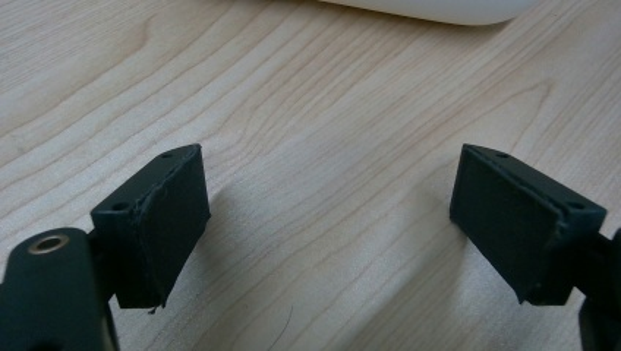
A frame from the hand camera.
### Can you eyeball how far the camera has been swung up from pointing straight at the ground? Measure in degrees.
23

